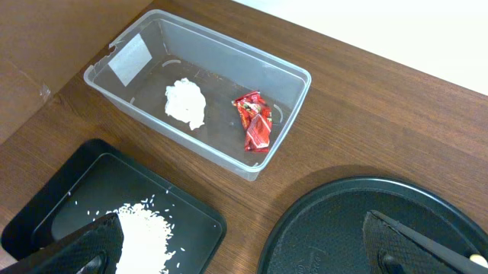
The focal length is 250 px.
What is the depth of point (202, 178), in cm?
40.9
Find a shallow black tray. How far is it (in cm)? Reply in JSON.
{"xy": [101, 181], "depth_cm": 40.0}
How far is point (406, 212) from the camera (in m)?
0.381
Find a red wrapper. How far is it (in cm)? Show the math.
Pixel: (253, 109)
Endpoints: (242, 126), (270, 118)
Size in the image = sqrt((270 - 242)**2 + (126 - 118)**2) = 29 px
Actual size ~ 5.2 cm
Depth = focal length * actual size / size in the image = 250 * 5.2 / 29 = 44.8 cm
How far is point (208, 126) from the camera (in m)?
0.446
